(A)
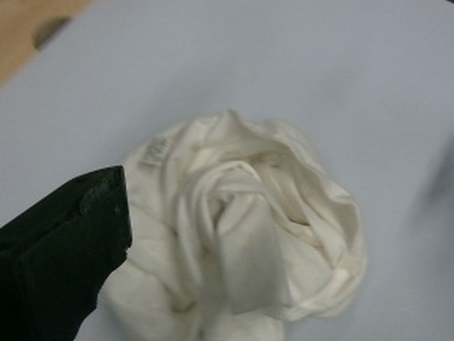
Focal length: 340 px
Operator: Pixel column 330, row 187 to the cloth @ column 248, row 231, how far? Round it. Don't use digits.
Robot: Six centimetres
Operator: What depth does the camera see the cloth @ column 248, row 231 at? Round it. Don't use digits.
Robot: Nineteen centimetres
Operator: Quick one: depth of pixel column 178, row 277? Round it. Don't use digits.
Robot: Twenty-two centimetres
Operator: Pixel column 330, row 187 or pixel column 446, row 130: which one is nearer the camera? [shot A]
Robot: Pixel column 330, row 187
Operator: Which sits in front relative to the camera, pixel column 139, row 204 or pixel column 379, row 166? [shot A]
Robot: Pixel column 139, row 204
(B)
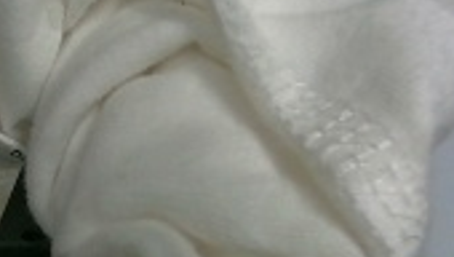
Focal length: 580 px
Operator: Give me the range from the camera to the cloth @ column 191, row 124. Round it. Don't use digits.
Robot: Eight centimetres
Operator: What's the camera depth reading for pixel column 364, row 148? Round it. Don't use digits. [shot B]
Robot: Seven centimetres
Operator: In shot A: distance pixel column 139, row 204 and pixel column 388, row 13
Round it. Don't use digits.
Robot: Thirty-one centimetres
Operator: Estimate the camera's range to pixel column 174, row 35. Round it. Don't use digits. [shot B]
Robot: Eight centimetres
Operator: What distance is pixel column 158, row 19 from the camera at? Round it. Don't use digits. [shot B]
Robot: Nine centimetres
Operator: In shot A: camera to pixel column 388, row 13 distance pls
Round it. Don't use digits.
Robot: Thirty-three centimetres
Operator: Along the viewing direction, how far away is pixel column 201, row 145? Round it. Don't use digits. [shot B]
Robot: Eight centimetres
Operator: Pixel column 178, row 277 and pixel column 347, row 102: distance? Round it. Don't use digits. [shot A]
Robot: Twenty centimetres
